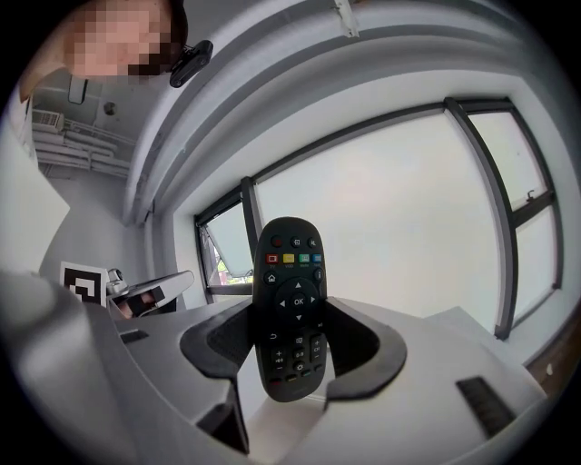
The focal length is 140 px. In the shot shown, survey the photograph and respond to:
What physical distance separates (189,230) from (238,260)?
0.667 metres

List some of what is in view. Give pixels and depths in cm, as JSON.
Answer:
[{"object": "black remote control", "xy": [290, 310], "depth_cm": 9.2}]

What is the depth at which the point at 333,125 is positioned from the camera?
700 mm

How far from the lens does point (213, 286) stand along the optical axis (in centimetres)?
128.4

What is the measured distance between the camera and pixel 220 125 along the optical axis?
0.732 m

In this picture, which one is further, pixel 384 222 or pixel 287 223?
pixel 384 222

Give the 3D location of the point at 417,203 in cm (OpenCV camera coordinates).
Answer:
(69.1, -15.1, 60.1)

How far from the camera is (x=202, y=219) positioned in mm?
1373

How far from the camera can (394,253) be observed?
2.145 ft

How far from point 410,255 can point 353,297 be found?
1.336ft

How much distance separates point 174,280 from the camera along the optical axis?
15.3 cm

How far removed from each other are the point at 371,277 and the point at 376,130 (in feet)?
3.040

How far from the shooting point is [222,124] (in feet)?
2.397

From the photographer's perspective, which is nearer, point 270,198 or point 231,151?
point 231,151

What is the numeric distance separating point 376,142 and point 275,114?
63.5cm

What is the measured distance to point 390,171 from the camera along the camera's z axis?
66.8cm

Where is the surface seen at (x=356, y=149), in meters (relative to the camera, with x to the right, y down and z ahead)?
(0.407, -0.525, 0.759)

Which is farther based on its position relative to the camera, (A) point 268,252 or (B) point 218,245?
(B) point 218,245
